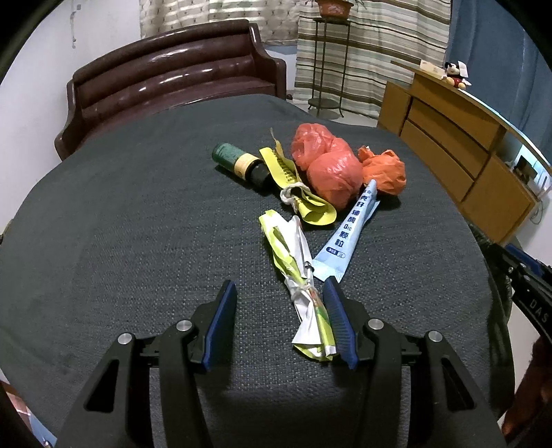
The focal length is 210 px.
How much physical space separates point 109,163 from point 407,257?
0.371 meters

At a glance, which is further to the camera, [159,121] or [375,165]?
[159,121]

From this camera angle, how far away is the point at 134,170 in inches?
7.90

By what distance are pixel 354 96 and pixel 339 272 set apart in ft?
6.621

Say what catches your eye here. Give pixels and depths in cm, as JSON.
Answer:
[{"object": "dark cloth-covered table", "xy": [120, 224], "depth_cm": 14.7}, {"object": "green bottle", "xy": [238, 163], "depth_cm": 17.1}, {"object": "blue sachet", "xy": [348, 230], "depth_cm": 13.5}, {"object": "twisted green-white wrapper", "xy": [296, 272], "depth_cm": 11.4}, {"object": "yellow wrapper", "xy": [300, 192], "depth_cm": 15.4}, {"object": "orange bag", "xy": [382, 170], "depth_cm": 14.8}]

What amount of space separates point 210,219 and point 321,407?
14.1 cm

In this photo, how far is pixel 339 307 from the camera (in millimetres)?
87

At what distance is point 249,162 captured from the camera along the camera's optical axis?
16.7 centimetres

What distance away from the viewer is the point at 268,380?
8.6cm

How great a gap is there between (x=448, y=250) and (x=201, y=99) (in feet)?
5.088

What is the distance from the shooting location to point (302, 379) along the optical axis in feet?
0.283

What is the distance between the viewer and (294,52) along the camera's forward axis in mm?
1507

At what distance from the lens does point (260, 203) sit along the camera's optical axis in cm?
16.1

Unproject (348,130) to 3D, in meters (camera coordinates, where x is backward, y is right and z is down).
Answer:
(-0.256, 0.095, -0.139)

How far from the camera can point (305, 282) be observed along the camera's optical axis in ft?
0.364

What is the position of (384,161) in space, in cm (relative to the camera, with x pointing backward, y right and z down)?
(-14.8, 8.3, -5.7)

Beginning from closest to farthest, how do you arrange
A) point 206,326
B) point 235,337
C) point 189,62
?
point 206,326
point 235,337
point 189,62

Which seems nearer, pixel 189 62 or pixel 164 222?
pixel 164 222
